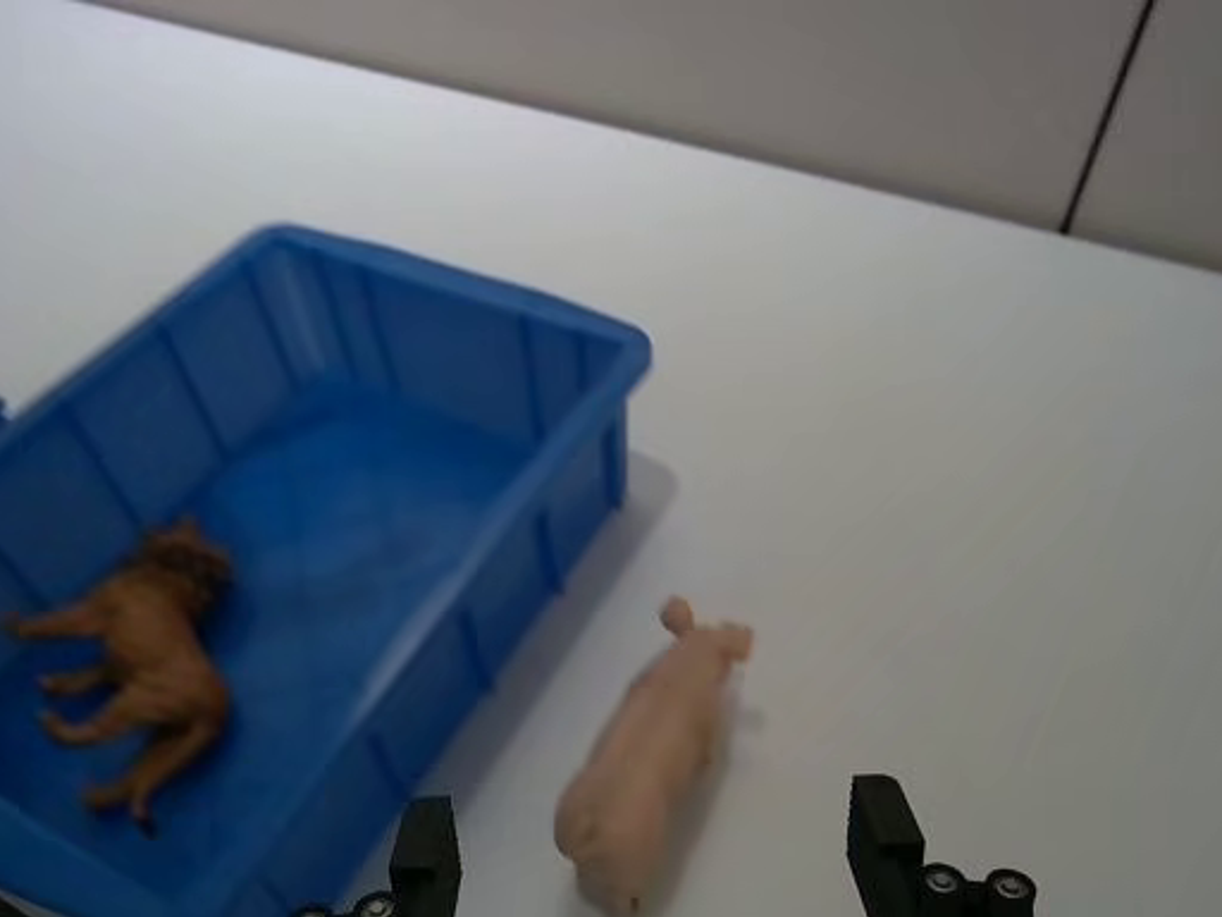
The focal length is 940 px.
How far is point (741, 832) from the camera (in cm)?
29.4
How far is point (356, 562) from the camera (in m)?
0.362
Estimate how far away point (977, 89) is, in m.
0.464
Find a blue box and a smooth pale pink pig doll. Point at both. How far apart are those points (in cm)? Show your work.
Blue box: at (383, 423), depth ~ 40.6 cm
Smooth pale pink pig doll: at (655, 751), depth ~ 26.1 cm
Offset in the image plane ~ 16.1 cm
Depth offset = 40.6 - 26.1 = 14.5 cm
Total distance = sqrt(offset in the image plane**2 + depth offset**2) = sqrt(16.1**2 + 14.5**2) = 21.7 cm
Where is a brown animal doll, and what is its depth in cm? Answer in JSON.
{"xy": [144, 610], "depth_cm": 31.6}
